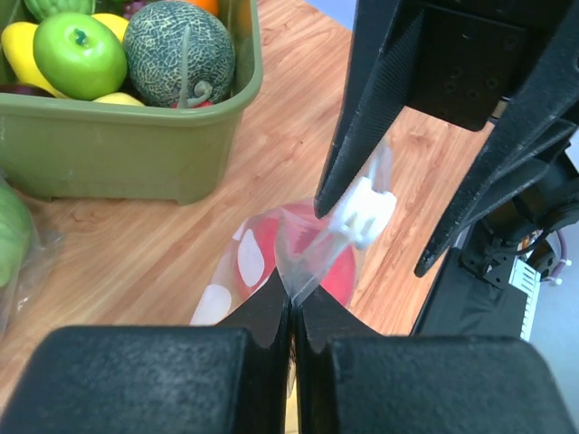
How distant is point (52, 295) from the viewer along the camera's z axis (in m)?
0.330

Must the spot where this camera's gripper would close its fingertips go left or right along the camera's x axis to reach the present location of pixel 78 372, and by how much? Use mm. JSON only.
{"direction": "left", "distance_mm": 18}

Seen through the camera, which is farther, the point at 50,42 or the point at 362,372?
the point at 50,42

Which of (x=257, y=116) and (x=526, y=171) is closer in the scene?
(x=526, y=171)

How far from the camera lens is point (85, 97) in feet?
1.127

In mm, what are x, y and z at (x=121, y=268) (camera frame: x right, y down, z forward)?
(-177, 49, 358)

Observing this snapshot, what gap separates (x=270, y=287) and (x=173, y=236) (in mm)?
308

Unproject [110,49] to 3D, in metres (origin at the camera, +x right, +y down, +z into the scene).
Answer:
(-0.177, -0.163, 0.334)

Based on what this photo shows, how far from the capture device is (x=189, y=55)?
0.353 m

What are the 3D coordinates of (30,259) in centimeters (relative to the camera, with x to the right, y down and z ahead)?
(-23.6, 3.6, 31.1)

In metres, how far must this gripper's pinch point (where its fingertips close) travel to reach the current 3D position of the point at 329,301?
0.053

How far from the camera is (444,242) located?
0.387 feet

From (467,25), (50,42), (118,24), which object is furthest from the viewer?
(118,24)

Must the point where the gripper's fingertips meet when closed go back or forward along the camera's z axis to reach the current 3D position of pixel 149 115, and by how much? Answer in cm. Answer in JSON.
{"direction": "forward", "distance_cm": 10.2}

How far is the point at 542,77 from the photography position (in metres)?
0.098

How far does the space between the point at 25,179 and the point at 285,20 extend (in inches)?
20.33

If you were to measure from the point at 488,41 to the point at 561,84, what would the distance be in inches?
1.79

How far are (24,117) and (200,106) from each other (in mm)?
153

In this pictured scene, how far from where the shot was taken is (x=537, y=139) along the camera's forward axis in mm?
119

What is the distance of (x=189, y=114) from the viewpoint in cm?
26.0

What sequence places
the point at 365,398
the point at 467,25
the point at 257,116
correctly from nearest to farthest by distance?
the point at 365,398, the point at 467,25, the point at 257,116

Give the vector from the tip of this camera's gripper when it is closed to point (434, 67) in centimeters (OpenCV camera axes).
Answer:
(6.1, -8.6, 0.2)

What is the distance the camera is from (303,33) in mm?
638

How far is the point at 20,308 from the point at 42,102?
0.623ft

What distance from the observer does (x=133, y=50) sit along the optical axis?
355 millimetres

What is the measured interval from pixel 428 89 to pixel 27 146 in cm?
29.6

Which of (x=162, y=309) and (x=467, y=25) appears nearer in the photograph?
(x=467, y=25)
